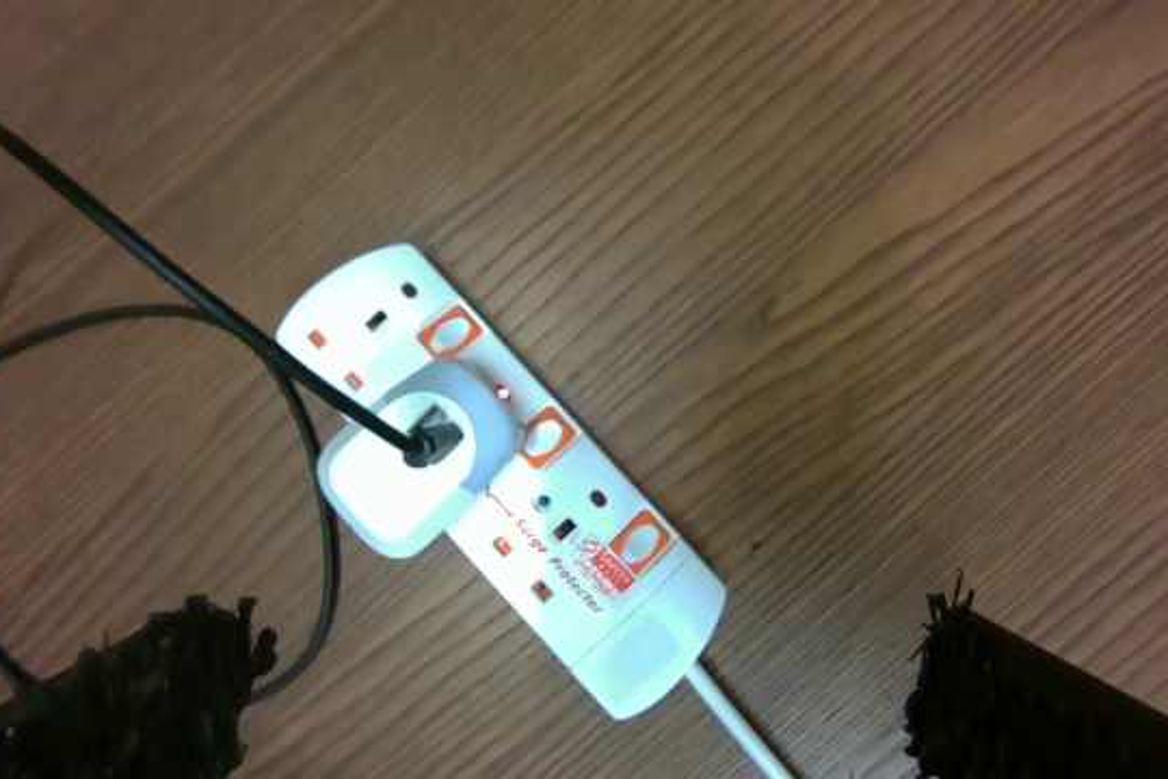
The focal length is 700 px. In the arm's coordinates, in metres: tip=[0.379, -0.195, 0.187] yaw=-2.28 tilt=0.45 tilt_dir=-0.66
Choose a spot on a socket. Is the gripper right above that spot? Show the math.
Socket: at (552, 539)
Where the gripper would land: (604, 486)
Error right in the picture ≈ -0.019 m
Error up in the picture ≈ -0.021 m
Picture right, in the arm's axes = (cos(yaw), sin(yaw)) = (cos(-2.28), sin(-2.28)) = (-0.651, -0.759)
Picture up, in the arm's axes = (-sin(yaw), cos(yaw)) = (0.759, -0.651)
Move = error right * picture right + error up * picture up = -0.019 * (-0.651, -0.759) + (-0.021) * (0.759, -0.651) = (-0.004, 0.028) m
New position = tip + move = (0.379, -0.195) + (-0.004, 0.028) = (0.375, -0.167) m
Distance to move = sqrt((-0.004)^2 + 0.028^2) = 0.028 m
Lined up (within 0.02 m)? 0.028 >= 0.02, so no
